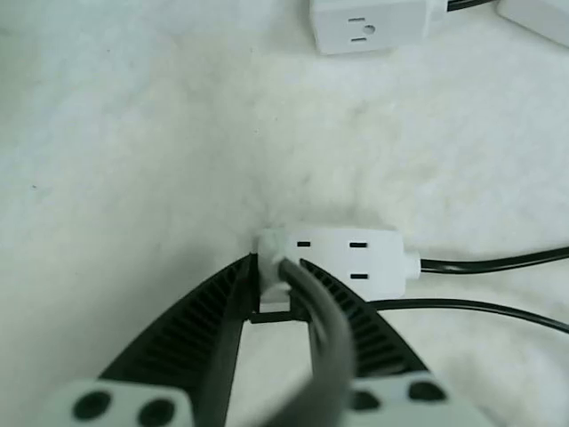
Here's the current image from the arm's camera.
**Question:** What's the distance to the spot at pixel (408, 45) from the camera position? Use millimetres. Roughly is fine.
**Answer:** approx. 208 millimeters

**Question:** What's the distance to the spot at pixel (56, 261) from the camera position? Use millimetres. Roughly is fine.
**Answer:** approx. 187 millimeters

**Question:** What's the distance to the spot at pixel (96, 53) from the camera position? Use millimetres. Roughly is fine.
**Answer:** approx. 214 millimeters

